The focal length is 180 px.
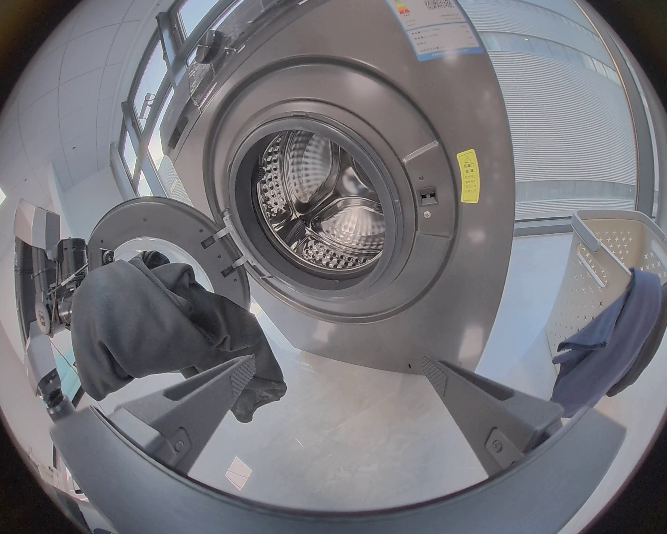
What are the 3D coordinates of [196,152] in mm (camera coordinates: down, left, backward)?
(-226, 277, -268)

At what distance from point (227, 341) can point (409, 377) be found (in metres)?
0.48

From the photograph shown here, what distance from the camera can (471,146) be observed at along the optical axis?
0.422 feet

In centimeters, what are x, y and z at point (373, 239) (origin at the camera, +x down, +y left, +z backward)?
(-8.4, -12.5, -56.2)

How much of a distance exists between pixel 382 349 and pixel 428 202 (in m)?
0.35

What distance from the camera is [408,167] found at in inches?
6.95

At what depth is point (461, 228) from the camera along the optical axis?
0.595ft

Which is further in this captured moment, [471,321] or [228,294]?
[228,294]

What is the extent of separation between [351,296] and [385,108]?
0.944 ft

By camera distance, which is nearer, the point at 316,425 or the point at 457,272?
the point at 457,272

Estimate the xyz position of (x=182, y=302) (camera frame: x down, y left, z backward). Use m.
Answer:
(0.038, 0.157, -0.151)

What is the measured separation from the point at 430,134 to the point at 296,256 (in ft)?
1.25

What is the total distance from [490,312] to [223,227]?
1.811 feet

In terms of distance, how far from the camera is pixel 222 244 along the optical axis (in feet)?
1.18

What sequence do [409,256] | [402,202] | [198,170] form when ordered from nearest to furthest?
[402,202]
[409,256]
[198,170]

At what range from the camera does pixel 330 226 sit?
0.62 m

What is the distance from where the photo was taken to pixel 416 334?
32.3cm

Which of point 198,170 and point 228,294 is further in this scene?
point 228,294

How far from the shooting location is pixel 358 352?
46.1 cm

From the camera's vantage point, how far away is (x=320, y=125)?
177 millimetres

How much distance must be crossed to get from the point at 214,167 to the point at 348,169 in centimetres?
33.6

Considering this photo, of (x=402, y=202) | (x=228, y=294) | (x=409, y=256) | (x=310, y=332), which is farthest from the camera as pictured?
(x=310, y=332)

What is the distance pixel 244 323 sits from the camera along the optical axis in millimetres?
217
